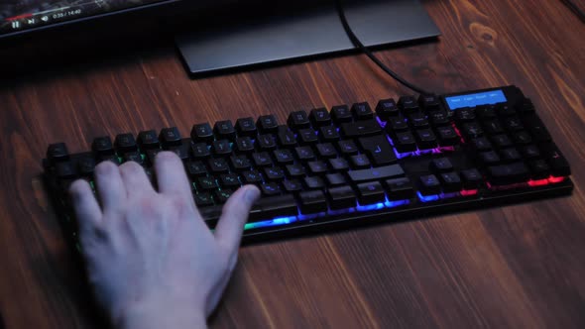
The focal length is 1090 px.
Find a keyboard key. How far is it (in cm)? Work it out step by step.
Location: (376, 173)
Edges: (349, 177), (404, 170)
Apparent size = √((404 - 349)² + (177 - 170)²) = 55 px
Real size ≈ 4.5 cm
Depth = focal length · real size / apparent size = 1090 · 4.5 / 55 = 89.2 cm
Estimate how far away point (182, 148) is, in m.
0.89
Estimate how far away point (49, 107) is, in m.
0.93
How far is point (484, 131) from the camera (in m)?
0.95
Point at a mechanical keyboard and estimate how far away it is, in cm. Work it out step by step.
Location: (348, 162)
Edges: (47, 177), (562, 154)
Apparent size = √((562 - 47)² + (177 - 154)²) = 516 px
Real size ≈ 43.1 cm
Depth = focal length · real size / apparent size = 1090 · 43.1 / 516 = 91.0 cm
